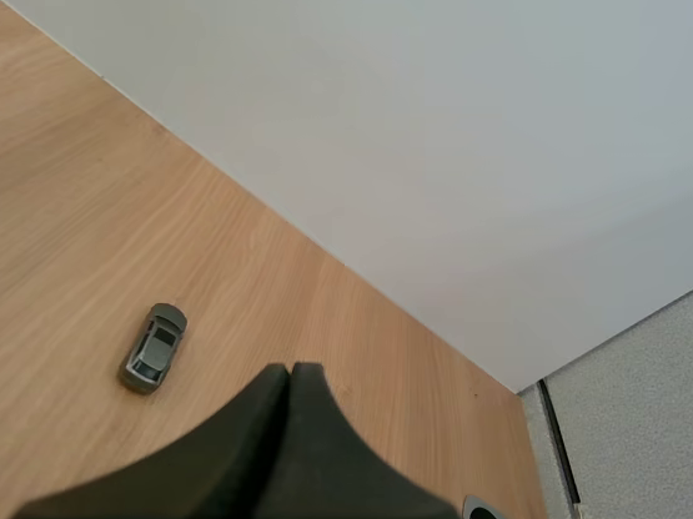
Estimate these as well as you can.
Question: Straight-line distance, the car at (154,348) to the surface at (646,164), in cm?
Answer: ~44.5 centimeters.

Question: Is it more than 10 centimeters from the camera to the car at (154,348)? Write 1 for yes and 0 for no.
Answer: 1

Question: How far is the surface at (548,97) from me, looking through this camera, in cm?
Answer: ~42.0 centimeters.

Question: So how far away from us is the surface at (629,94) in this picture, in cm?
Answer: ~40.9 centimeters.

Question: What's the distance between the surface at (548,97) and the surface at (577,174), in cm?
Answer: ~8.2 centimeters.

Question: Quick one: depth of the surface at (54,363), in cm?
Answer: ~27.6 centimeters.

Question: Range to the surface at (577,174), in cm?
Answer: ~45.6 centimeters.

